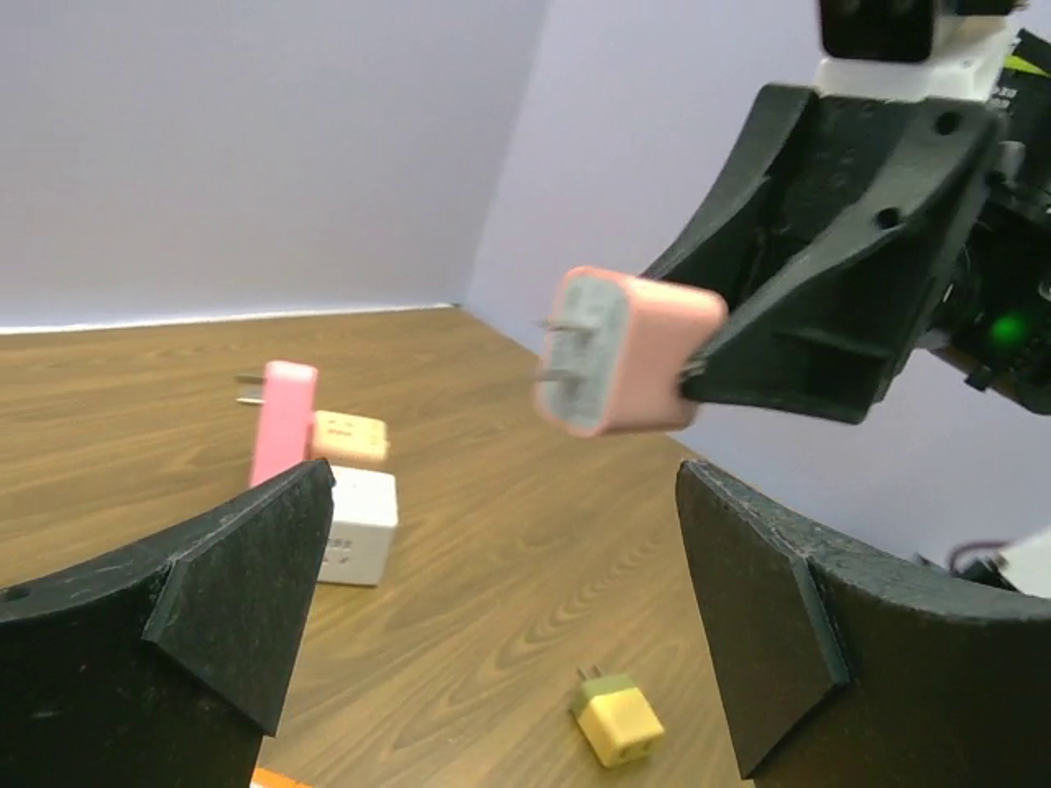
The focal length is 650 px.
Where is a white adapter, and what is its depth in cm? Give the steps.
Pixel: (363, 493)
Edge pixels: (354, 583), (368, 472)
Size in the image = √((368 − 354)² + (583 − 472)²) = 112 px
Real size ≈ 7.6 cm
Depth = focal length × real size ÷ size in the image = 650 × 7.6 ÷ 112 = 44.1 cm
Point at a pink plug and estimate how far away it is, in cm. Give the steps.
Pixel: (626, 332)
Edge pixels: (614, 431), (644, 280)
Size in the image = √((644 − 614)² + (431 − 280)²) = 154 px
Real size ≈ 3.8 cm
Depth = focal length × real size ÷ size in the image = 650 × 3.8 ÷ 154 = 16.0 cm
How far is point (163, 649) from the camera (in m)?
0.08
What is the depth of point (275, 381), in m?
0.42
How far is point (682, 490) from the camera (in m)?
0.15
